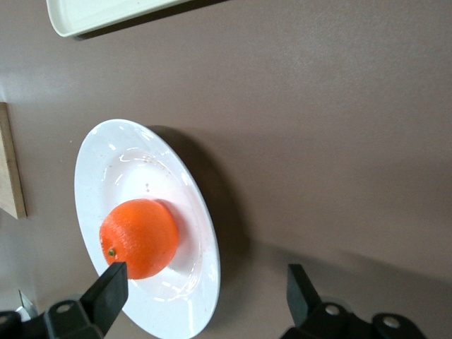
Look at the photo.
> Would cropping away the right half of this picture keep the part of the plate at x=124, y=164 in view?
yes
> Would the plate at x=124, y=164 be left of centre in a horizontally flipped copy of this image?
no
